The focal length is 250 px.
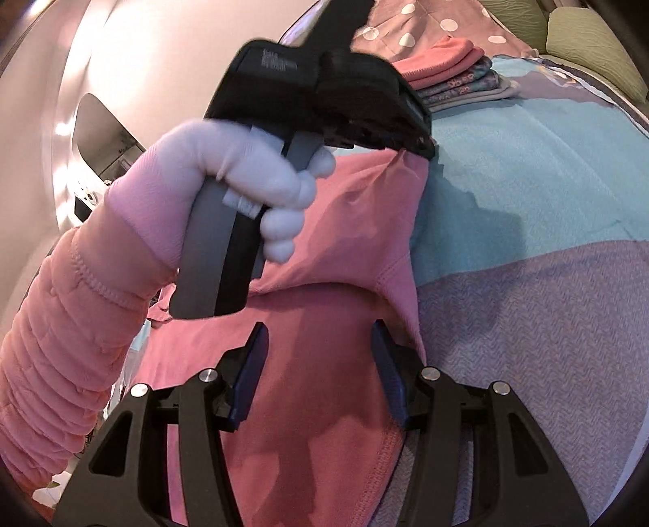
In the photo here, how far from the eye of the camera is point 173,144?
0.077 meters

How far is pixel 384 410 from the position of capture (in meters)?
0.089

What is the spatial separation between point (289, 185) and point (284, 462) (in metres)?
0.128

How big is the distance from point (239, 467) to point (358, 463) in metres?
0.076

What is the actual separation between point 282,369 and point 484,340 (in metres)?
0.108

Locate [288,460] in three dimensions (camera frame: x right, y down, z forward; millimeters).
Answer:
(-16, 96, 93)

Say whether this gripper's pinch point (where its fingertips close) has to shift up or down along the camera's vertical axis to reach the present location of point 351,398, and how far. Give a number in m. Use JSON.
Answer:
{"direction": "down", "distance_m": 0.024}

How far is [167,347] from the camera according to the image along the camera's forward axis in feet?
0.831

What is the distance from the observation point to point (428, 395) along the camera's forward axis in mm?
65

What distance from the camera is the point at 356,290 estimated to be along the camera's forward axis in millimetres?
140

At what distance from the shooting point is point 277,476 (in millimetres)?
89

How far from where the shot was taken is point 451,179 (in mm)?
155

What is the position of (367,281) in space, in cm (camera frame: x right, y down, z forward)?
(2.3, 0.9, 12.6)

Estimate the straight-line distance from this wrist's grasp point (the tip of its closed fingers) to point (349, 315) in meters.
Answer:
0.016

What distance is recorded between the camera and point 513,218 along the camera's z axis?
0.354ft

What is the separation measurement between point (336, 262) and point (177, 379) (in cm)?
19.4

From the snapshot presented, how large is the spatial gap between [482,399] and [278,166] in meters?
0.111

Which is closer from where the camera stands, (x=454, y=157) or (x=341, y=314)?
(x=341, y=314)

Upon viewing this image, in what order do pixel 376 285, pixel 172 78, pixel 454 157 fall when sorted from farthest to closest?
1. pixel 172 78
2. pixel 454 157
3. pixel 376 285

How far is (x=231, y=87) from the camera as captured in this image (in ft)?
0.236

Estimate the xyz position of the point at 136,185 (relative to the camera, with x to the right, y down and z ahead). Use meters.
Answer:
(-0.075, -0.032, 0.077)

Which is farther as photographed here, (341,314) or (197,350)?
(197,350)

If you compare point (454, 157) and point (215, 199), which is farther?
point (454, 157)

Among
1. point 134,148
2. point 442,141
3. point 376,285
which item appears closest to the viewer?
point 376,285

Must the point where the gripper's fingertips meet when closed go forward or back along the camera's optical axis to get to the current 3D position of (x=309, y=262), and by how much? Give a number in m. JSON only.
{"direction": "forward", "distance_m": 0.035}

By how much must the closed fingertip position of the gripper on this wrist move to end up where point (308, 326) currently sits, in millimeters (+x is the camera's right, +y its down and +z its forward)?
(-9, 0, 16)

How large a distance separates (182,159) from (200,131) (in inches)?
0.52
